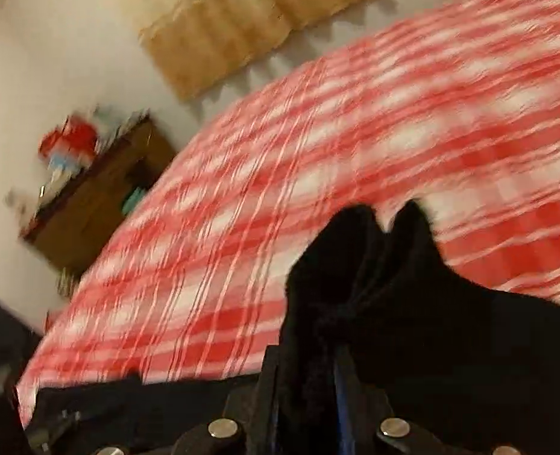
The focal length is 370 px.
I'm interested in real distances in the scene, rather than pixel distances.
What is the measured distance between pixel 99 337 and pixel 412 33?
1103mm

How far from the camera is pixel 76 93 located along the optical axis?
259.3 centimetres

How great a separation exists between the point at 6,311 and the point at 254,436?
7.368 ft

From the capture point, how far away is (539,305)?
6.96 inches

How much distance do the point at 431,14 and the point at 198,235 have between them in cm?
110.5

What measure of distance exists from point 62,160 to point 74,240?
666 millimetres

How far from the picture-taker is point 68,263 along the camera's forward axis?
6.710 feet

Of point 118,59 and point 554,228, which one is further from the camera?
point 118,59

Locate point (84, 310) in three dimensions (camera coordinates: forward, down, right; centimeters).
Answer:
(67.1, 16.0, -40.3)

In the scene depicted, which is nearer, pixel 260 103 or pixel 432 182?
pixel 432 182

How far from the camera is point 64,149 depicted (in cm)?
219.2

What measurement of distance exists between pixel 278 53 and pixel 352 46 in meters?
1.05

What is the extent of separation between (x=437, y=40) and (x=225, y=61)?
1.74 metres

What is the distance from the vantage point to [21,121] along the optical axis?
7.121 ft

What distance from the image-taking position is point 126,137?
2.35m

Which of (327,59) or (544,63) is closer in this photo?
(544,63)

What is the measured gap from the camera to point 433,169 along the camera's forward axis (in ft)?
1.26

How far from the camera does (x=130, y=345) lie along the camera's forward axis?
487 mm

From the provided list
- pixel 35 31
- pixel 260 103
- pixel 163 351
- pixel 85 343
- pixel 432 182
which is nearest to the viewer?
pixel 432 182

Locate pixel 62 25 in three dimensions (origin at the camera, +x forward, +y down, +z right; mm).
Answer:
(2216, -1615, -1705)

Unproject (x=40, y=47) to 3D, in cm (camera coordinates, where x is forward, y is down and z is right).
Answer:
(235.5, -154.2, -201.3)

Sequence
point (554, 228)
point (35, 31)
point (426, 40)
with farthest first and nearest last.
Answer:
point (35, 31) → point (426, 40) → point (554, 228)

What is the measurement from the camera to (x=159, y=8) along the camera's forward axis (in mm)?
2046
